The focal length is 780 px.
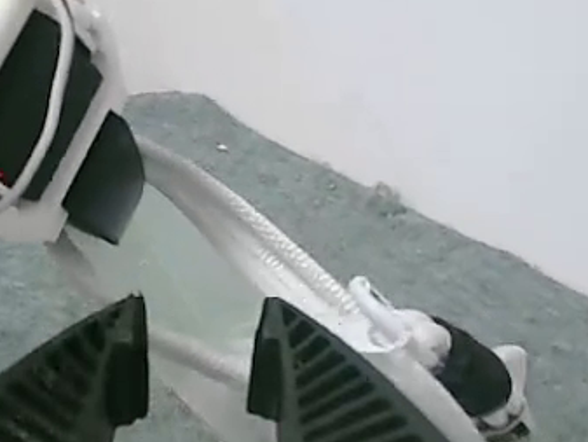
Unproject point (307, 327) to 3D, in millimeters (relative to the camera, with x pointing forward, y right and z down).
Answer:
(120, 2, 16)

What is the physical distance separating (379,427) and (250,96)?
589 millimetres

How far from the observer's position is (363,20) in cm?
55.4

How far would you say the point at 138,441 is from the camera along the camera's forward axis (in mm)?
355

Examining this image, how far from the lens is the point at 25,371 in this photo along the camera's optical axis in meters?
0.10

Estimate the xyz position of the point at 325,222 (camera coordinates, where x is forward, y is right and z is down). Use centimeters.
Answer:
(55.7, 2.2, 0.1)

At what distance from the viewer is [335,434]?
0.324ft

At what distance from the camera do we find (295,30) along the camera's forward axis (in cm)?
60.4

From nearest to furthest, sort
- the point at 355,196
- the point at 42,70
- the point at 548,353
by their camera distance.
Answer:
the point at 42,70
the point at 548,353
the point at 355,196

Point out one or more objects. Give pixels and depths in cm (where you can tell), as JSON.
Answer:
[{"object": "white wall", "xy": [548, 2], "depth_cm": 46.0}, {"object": "pouch", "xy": [217, 261]}]

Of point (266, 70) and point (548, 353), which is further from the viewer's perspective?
point (266, 70)

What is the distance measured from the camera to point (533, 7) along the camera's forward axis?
467mm

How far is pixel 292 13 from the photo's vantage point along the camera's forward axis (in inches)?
23.65

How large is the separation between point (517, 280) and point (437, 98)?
127 mm

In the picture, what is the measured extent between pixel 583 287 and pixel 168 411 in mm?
275

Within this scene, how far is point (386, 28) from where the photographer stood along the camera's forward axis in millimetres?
543

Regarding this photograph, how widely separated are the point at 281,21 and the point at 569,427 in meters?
0.36

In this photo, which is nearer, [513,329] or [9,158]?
[9,158]
